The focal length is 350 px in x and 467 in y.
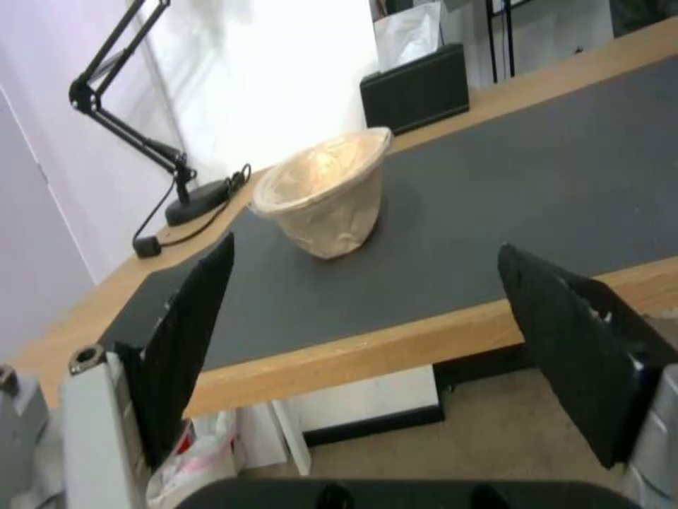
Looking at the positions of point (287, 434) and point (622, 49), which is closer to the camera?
point (622, 49)

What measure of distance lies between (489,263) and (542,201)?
0.091 meters

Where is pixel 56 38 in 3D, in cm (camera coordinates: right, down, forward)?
(-68.6, -39.9, 83.3)

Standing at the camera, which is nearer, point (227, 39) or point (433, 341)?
point (433, 341)

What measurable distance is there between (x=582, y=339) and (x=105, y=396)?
10.9 centimetres

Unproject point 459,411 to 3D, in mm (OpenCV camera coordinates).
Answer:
(410, 393, 1163)

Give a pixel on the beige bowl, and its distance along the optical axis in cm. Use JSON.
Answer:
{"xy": [325, 191], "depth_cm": 28.4}

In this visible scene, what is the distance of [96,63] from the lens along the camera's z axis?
67.6 cm

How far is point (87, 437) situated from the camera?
2.49 inches

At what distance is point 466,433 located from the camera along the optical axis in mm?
1095

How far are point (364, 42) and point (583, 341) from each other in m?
0.791

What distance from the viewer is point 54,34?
0.831 meters

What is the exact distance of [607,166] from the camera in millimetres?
325

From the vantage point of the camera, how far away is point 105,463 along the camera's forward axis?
0.060 meters

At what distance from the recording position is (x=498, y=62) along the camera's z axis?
243.6 centimetres

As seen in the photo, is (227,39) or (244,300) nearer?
(244,300)

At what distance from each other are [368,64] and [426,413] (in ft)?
2.761

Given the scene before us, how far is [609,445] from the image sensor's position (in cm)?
7.8
